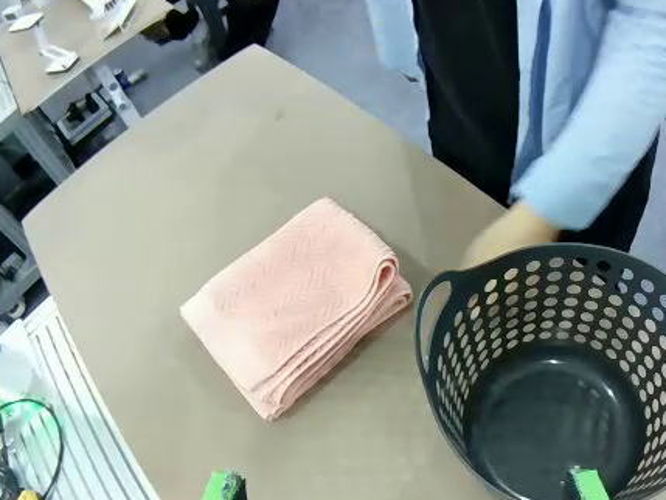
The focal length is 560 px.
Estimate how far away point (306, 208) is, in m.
0.73
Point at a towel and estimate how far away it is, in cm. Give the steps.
Pixel: (294, 303)
Edge pixels: (222, 367), (376, 235)
Size in the image = √((376 − 222)² + (367 − 235)²) = 203 px
Real size ≈ 24.2 cm
Distance from the camera = focal length × real size ÷ size in the image = 560 × 24.2 ÷ 203 = 66.8 cm
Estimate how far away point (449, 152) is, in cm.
80.9
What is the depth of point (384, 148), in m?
0.84
